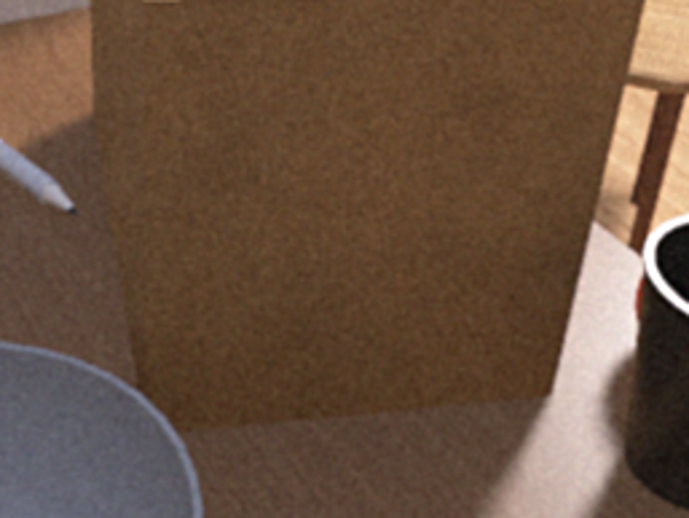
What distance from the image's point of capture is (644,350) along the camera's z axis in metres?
0.554

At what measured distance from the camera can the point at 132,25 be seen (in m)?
0.505

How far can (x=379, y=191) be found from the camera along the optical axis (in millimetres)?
533

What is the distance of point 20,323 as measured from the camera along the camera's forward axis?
2.096 feet

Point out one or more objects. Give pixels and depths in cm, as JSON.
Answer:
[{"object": "marker", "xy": [25, 175], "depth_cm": 72.5}]

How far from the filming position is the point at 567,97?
1.730 feet
